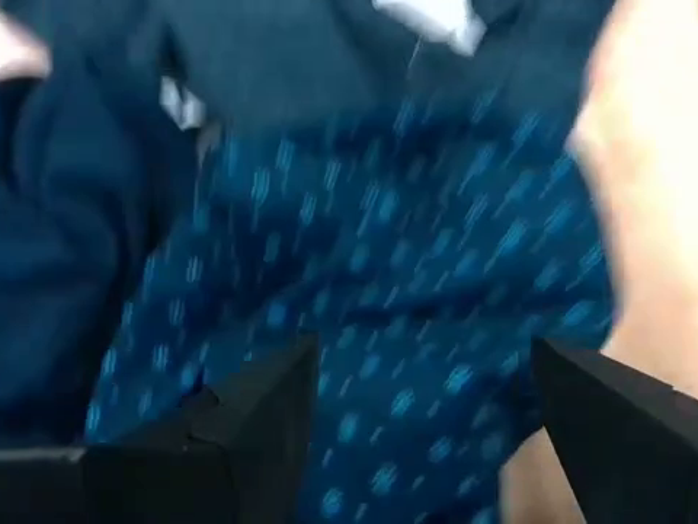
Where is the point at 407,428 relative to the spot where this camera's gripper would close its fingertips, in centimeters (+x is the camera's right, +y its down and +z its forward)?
(-0.1, 2.8, 2.6)

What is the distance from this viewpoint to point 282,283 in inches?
6.17

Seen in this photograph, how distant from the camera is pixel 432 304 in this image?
0.482 feet

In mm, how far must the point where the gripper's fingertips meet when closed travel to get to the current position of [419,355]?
34

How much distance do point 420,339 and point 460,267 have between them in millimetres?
26

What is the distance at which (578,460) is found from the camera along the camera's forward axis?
0.083 metres

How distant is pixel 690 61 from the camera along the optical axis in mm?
195

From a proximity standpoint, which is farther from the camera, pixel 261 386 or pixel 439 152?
pixel 439 152

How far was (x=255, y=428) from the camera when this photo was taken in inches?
2.69

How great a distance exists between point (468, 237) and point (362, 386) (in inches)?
2.22

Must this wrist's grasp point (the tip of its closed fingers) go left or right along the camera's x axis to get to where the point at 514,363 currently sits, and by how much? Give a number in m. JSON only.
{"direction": "right", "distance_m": 0.030}

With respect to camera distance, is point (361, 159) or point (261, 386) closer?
point (261, 386)

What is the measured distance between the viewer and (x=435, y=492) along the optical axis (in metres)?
0.134

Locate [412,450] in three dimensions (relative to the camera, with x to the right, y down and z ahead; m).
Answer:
(0.018, 0.054, 0.134)

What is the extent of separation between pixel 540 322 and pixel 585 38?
0.125 metres

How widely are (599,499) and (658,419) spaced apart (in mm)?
23

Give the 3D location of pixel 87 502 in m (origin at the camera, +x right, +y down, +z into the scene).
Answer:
(-0.020, 0.019, 0.038)

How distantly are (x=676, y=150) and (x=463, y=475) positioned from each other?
0.165 m

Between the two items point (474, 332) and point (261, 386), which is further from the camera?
point (474, 332)

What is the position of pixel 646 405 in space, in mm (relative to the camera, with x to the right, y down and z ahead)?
(44, 21, 66)

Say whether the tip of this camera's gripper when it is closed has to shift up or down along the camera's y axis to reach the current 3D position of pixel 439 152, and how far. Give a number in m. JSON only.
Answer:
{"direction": "up", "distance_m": 0.058}

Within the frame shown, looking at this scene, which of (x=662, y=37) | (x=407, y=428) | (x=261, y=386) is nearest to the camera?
(x=261, y=386)

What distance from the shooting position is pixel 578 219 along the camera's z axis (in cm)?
14.2

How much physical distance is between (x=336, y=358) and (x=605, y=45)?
0.181 m

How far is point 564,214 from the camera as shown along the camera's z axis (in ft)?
0.469

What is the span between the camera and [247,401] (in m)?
0.071

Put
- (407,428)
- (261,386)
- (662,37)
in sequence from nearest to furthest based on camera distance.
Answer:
(261,386)
(407,428)
(662,37)
